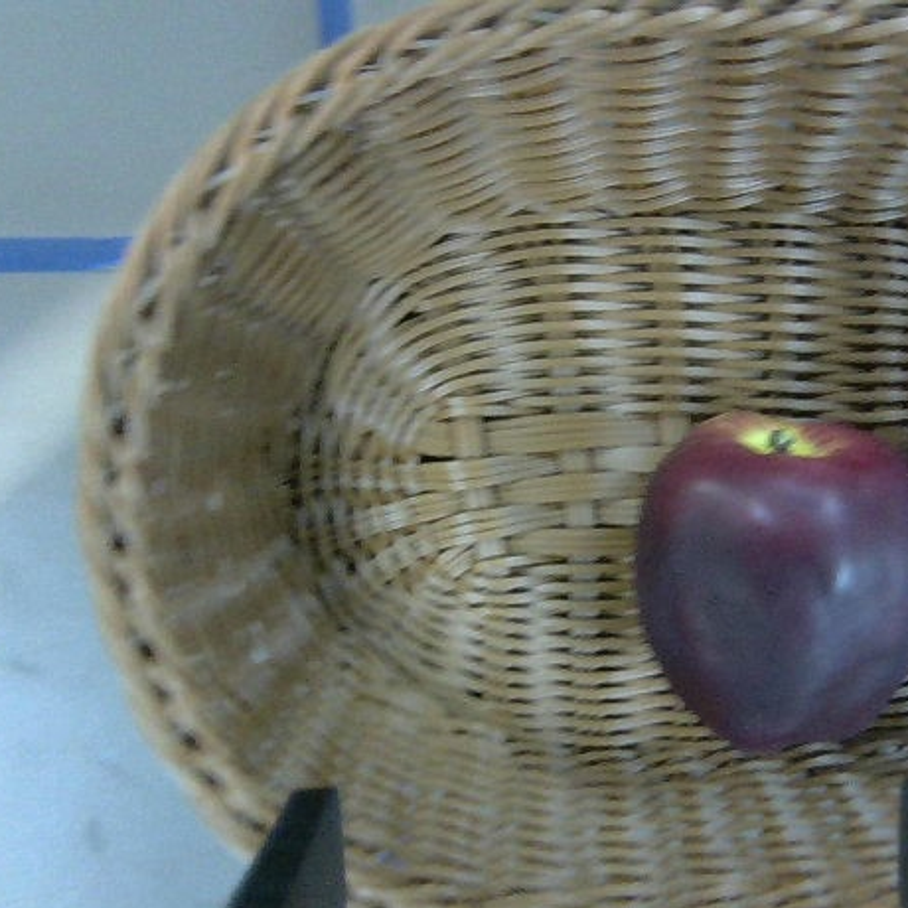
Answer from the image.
Input: Quick one: lateral offset from the jaws to the red apple near (786,541)? Give it in centimeters.
Output: right 4.6
Input: What's the depth of the red apple near (786,541) in this frame? Give it in centimeters. Leave out the unit.
Output: 22.2
Input: Up-down offset from the TCP line to the red apple near (786,541), per the wrist camera? Give it in centimeters.
Output: up 3.4
